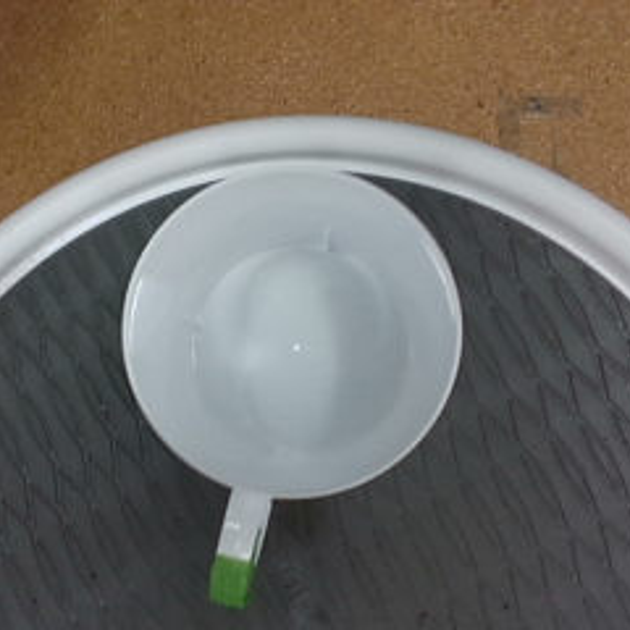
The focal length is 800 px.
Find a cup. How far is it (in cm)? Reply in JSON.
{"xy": [292, 324], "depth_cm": 24.5}
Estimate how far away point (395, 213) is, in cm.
17.7
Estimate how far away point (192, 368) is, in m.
0.24
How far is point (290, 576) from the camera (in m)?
0.24
